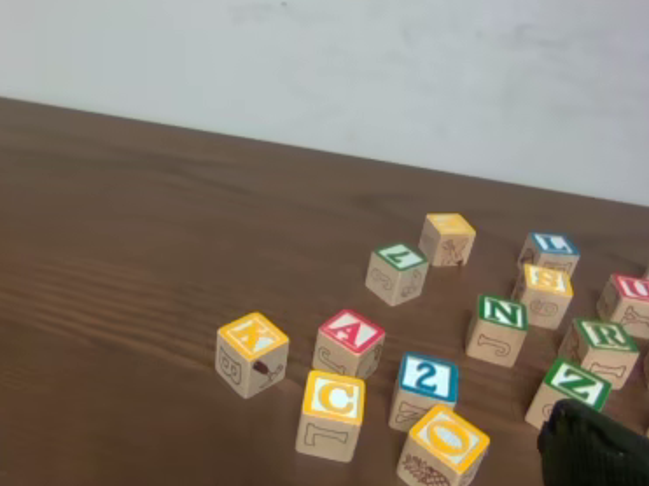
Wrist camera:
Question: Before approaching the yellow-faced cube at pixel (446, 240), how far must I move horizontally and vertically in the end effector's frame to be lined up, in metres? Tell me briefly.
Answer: Shift 0.14 m to the right and 0.12 m down.

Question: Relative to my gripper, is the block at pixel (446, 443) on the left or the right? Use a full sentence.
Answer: The block at pixel (446, 443) is positioned to the gripper's right.

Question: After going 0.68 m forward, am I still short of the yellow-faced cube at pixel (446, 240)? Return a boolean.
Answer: False

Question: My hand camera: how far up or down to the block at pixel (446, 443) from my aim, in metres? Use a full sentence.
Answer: Measured in the wrist cam image, the block at pixel (446, 443)'s vertical distance from the end effector's aim line is 0.13 m down.

